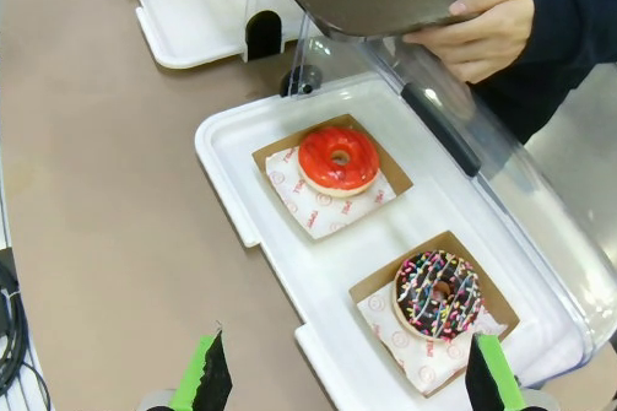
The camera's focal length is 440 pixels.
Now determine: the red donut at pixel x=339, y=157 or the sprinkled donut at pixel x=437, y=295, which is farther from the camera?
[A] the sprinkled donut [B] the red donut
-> [B]
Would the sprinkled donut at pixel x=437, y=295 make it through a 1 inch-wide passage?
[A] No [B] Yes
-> [A]
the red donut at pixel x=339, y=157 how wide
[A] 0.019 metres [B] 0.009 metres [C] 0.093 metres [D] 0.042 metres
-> [C]
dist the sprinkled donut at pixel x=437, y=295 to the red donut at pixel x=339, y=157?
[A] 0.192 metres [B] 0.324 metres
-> [A]
